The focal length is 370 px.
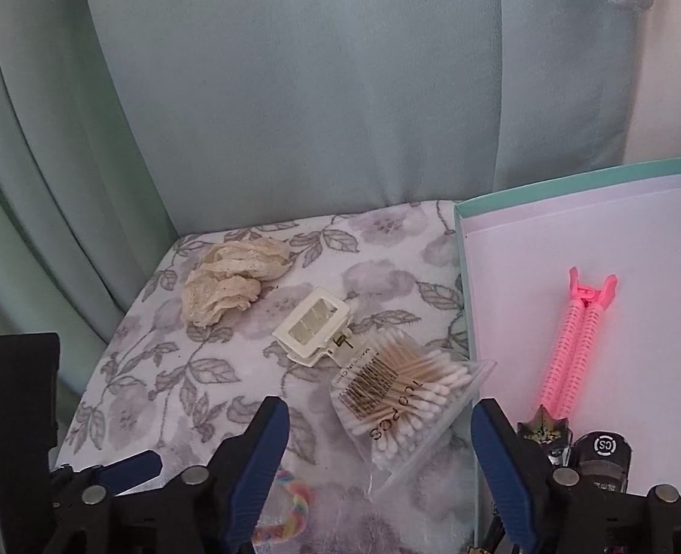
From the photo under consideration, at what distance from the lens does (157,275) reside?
17.30 inches

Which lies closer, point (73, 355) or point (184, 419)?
point (184, 419)

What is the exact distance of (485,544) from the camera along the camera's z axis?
11.5 cm

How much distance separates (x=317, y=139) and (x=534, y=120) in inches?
7.66

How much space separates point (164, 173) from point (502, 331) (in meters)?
0.392

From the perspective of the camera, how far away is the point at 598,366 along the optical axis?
6.60 inches

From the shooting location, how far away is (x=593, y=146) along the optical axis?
0.259 meters

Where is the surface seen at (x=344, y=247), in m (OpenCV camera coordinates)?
(0.004, -0.029, 0.352)

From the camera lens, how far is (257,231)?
16.59 inches

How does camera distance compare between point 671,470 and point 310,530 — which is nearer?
point 671,470

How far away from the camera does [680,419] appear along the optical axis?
0.394 feet

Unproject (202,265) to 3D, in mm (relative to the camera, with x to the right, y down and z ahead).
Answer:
(-127, -12, 323)

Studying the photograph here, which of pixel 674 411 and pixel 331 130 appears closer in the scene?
pixel 674 411

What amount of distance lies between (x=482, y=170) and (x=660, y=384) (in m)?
0.240

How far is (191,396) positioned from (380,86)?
29.5 centimetres

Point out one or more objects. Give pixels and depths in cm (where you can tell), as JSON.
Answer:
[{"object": "cream lace scrunchie", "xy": [231, 282]}, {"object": "pink hair clip", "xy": [580, 344], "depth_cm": 16.3}, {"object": "pastel rainbow scrunchie", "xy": [282, 512], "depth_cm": 18.3}, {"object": "dark shiny toy", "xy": [568, 440], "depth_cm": 11.9}]

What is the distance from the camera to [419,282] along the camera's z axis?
287 millimetres

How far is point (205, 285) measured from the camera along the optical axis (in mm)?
336
